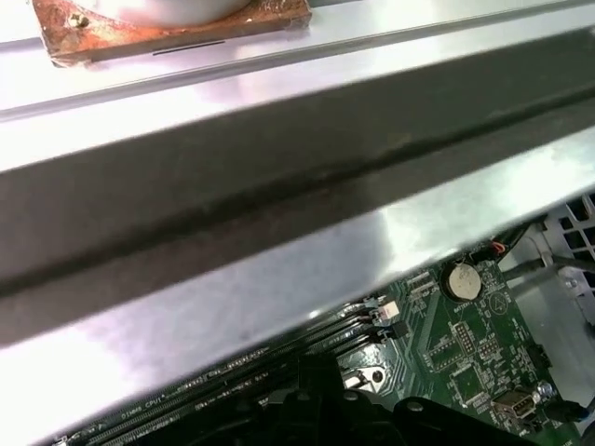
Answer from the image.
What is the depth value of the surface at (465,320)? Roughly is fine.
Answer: Approx. 20 centimeters
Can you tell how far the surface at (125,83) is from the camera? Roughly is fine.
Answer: Approx. 21 centimeters
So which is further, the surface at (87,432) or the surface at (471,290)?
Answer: The surface at (471,290)
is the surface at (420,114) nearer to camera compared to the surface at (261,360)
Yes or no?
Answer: Yes
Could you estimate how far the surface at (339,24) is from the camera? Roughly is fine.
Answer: Approx. 26 centimeters
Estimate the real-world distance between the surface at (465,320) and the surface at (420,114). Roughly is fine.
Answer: Approx. 19 centimeters
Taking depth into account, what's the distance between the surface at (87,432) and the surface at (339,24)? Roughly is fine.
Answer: Approx. 27 centimeters
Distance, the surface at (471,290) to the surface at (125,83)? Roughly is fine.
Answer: Approx. 22 centimeters
